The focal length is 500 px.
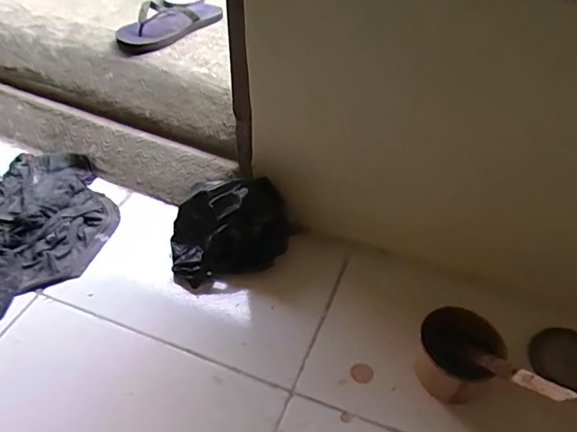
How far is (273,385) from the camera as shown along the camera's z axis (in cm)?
64.7

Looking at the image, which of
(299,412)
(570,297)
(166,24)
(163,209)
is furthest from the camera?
(166,24)

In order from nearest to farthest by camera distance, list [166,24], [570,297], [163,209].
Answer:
1. [570,297]
2. [163,209]
3. [166,24]

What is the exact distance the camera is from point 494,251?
0.76m

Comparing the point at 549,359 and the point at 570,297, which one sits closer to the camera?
the point at 549,359

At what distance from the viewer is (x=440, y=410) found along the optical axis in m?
0.63

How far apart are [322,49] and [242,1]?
120 mm

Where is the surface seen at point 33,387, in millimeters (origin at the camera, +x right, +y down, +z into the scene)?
(-325, 220, 644)

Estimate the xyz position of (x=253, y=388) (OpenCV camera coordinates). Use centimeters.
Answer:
(-4.5, 22.1, 64.6)

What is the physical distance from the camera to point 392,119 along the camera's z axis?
72.9 cm

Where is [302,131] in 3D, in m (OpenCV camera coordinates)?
(0.021, -0.129, 0.768)

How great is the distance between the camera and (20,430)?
0.61 metres

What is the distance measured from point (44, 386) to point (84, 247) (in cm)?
23.1

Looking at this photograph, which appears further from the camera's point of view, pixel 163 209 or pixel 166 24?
pixel 166 24

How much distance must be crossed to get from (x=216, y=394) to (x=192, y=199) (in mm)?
294

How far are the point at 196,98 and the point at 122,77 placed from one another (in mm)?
146

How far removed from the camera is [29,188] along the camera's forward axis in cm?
84.0

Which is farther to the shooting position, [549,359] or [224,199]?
[224,199]

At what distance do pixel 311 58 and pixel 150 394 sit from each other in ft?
1.61

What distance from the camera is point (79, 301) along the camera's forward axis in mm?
722

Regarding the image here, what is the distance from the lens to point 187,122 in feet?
2.86

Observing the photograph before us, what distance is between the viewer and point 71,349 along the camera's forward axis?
68.0 centimetres

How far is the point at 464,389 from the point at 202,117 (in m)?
0.58
